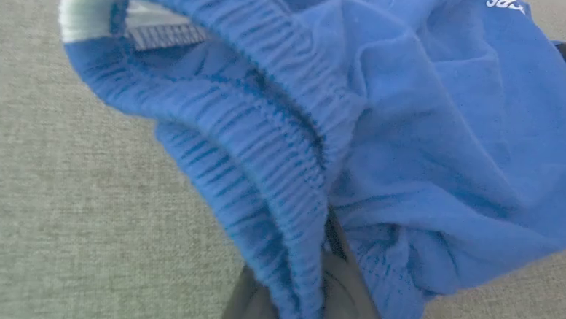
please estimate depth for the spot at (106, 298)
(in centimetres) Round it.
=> 10 centimetres
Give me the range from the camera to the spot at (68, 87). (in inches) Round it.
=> 5 inches
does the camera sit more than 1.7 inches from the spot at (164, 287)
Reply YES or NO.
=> YES
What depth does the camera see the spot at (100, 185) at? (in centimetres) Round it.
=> 12 centimetres
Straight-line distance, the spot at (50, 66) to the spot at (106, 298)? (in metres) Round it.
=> 0.09 metres
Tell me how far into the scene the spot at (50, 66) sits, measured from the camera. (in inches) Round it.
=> 6 inches
